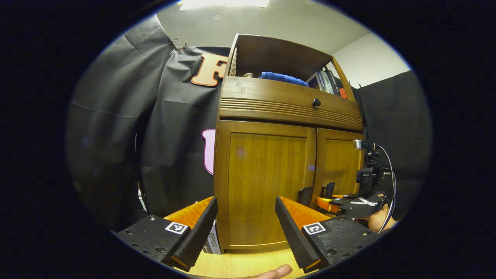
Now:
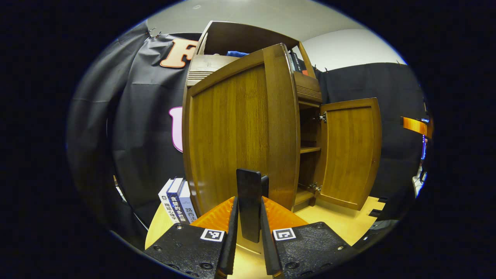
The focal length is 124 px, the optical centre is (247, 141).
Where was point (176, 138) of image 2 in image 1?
[207, 160]
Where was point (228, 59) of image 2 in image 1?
[262, 83]
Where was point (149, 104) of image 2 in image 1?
[180, 124]
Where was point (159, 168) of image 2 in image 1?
[188, 189]
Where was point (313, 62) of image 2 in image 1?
[348, 79]
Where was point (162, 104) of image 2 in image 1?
[195, 125]
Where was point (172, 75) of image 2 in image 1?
[204, 94]
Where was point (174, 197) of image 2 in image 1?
hidden
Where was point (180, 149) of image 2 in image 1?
[211, 172]
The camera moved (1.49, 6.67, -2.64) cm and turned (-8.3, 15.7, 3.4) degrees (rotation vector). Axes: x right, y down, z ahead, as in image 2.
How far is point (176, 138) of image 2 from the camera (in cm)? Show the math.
Match in image 1: (207, 160)
Lens distortion: too large to triangulate
Depth by eye ≈ 59.6 cm
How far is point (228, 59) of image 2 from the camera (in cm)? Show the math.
Match in image 1: (262, 83)
Lens distortion: too large to triangulate
Depth by eye ≈ 31.4 cm
